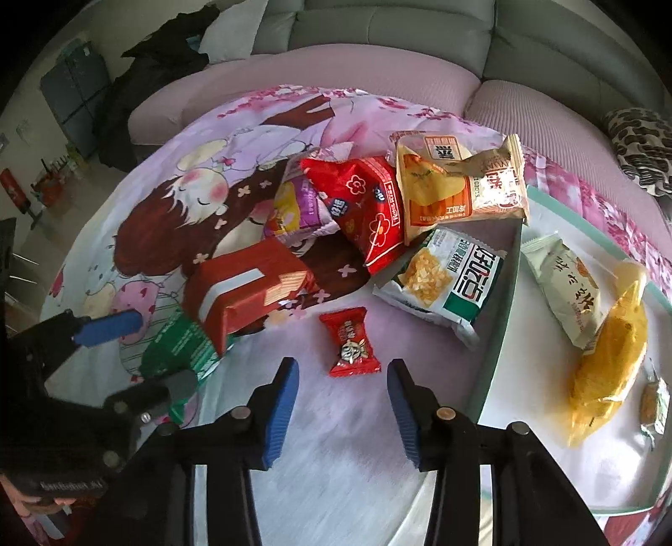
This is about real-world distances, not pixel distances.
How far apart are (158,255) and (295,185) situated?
0.14 metres

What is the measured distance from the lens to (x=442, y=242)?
14.8cm

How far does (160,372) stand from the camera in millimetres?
126

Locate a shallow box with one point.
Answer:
[499, 318]

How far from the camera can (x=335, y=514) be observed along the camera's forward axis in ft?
0.34

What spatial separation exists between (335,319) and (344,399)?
0.155 ft

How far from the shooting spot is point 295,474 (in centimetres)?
11.8

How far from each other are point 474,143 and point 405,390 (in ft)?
0.95

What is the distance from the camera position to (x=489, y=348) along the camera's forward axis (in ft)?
0.44

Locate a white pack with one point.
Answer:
(564, 286)

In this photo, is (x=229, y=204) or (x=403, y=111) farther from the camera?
(x=403, y=111)

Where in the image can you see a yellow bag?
(608,360)

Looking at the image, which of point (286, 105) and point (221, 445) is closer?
point (221, 445)

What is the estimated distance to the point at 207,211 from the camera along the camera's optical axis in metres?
0.21

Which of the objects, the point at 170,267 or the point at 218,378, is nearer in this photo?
the point at 218,378

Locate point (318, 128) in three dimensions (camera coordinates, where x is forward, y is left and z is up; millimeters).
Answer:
(243, 24, 186)

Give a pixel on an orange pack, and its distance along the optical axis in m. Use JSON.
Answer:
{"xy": [457, 189], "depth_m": 0.129}

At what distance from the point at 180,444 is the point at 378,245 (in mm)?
136

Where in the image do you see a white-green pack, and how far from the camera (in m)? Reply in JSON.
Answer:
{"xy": [449, 281], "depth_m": 0.138}

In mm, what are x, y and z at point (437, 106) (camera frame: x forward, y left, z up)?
(338, -171, 333)

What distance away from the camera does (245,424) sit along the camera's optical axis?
0.07 m

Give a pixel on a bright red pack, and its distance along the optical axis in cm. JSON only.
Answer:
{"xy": [370, 209], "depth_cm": 14.6}

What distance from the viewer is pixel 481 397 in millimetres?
109
